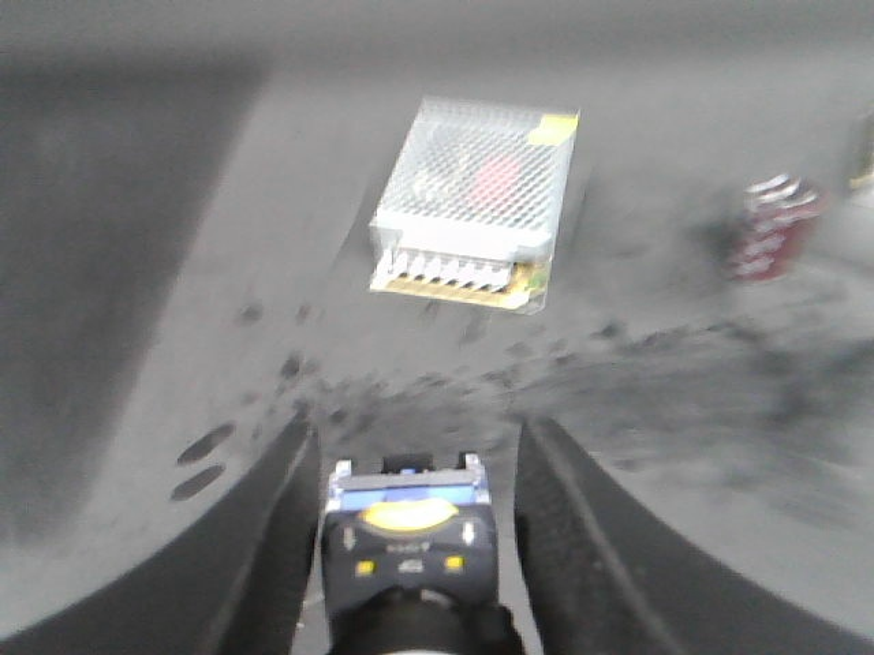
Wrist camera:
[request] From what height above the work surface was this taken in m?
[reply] 0.283 m.
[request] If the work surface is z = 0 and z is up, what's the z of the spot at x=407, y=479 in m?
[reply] 0.185 m.
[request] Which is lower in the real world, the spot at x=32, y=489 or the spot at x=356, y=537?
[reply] The spot at x=32, y=489.
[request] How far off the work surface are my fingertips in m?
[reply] 0.175 m.
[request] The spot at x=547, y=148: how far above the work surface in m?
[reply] 0.039 m.
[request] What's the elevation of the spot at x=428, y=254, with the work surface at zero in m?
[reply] 0.025 m.
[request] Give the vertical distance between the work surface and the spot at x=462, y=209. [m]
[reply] 0.038 m.
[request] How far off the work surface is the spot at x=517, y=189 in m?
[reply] 0.037 m.
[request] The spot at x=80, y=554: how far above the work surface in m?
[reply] 0.000 m.
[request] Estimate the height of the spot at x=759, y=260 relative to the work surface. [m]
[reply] 0.017 m.
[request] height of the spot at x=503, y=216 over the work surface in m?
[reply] 0.038 m.
